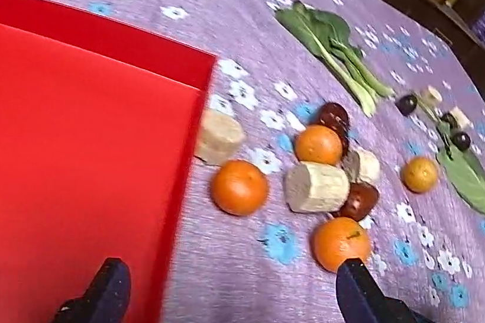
**Question:** Suppose the tangerine at (x=339, y=239) is to be moved into the orange at (x=240, y=186)'s column of the photo. Is the needed shift toward the right?
**Answer:** no

**Question:** If the photo is rotated 180 degrees, on which side of the tangerine at (x=339, y=239) does the orange at (x=240, y=186) appear, left or right?
**Answer:** right

**Question:** If x were measured leftward from the right edge, which of the red tray at (x=23, y=130) and the image centre would have the higher x, the object or the centre?
**Answer:** the object

